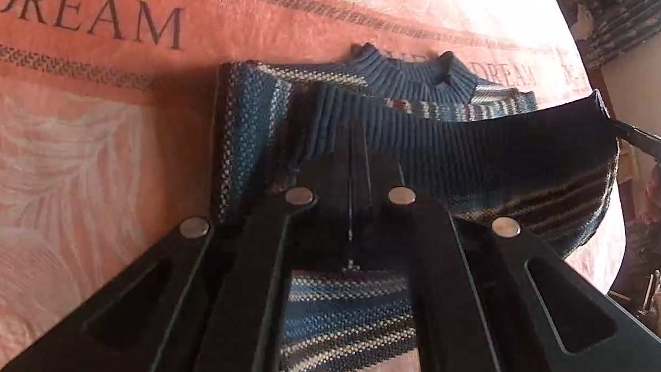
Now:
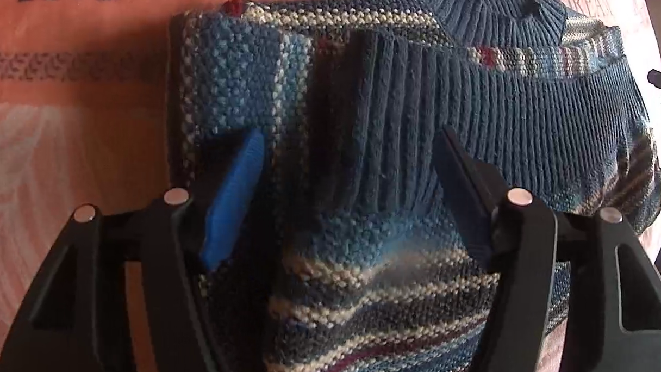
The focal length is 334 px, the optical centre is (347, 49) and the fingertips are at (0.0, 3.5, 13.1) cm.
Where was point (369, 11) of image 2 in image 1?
[324, 73]
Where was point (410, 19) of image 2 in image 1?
[348, 80]
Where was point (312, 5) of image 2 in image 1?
[292, 67]
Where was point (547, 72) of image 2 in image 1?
[449, 118]
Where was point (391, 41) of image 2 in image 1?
[334, 88]
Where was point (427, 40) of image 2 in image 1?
[359, 93]
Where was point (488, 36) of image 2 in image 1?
[404, 94]
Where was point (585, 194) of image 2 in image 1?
[486, 205]
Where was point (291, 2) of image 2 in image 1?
[281, 65]
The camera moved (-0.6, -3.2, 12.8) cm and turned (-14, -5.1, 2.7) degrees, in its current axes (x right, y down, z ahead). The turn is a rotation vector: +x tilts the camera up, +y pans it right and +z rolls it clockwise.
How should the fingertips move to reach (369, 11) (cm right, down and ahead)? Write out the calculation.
Same point in image 1: (324, 73)
Lens distortion: small
Without the rotation = (324, 73) rotated by (14, 5.1, -2.7) degrees = (353, -9)
Shift in y = -9 - 11 = -20 px
Pixels from centre = -9 - 49 = -58 px
Depth = (focal length · move down - pixels from centre · move ahead) / shift = (334 · (-3.2) - (-58) · 12.8) / (-20) = (-1068.8 - (-742.4)) / (-20) = -326.4 / (-20) = 16.3 cm
Right of the camera = (x - centre x) · depth / focal length = (369 - 347) · 16.3 / 334 = 1.1 cm
Down from the camera = (y - centre y) · depth / focal length = (11 - 49) · 16.3 / 334 = -1.9 cm
Offset = (right, down, depth) - fingertips = (1.1, -1.9, 16.3) - (0.0, 3.5, 13.1) = (1.1, -5.4, 3.2) cm
Between the fingers? no
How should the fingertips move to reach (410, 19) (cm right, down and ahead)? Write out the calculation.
Same point in image 1: (348, 80)
Lens distortion: small
Without the rotation = (348, 80) rotated by (14, 5.1, -2.7) degrees = (378, -3)
Shift in x = 378 - 410 = -32 px
Pixels from centre = 378 - 347 = 31 px
Depth = (focal length · move right - pixels from centre · move ahead) / shift = (334 · (-0.6) - 31 · 12.8) / (-32) = (-200.4 - 396.8) / (-32) = -597.2 / (-32) = 18.7 cm
Right of the camera = (x - centre x) · depth / focal length = (410 - 347) · 18.7 / 334 = 3.5 cm
Down from the camera = (y - centre y) · depth / focal length = (19 - 49) · 18.7 / 334 = -1.7 cm
Offset = (right, down, depth) - fingertips = (3.5, -1.7, 18.7) - (0.0, 3.5, 13.1) = (3.5, -5.2, 5.6) cm
Between the fingers? no
